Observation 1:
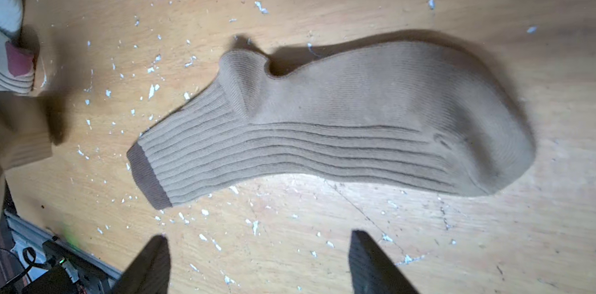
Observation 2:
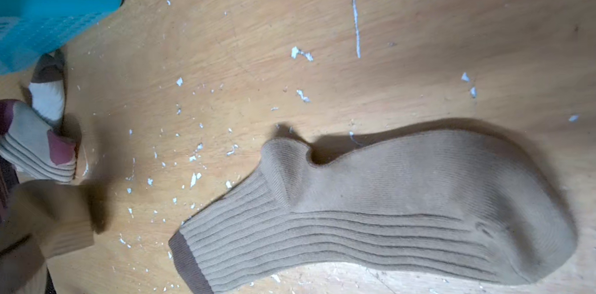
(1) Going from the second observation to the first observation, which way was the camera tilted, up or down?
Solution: down
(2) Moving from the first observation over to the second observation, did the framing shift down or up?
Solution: up
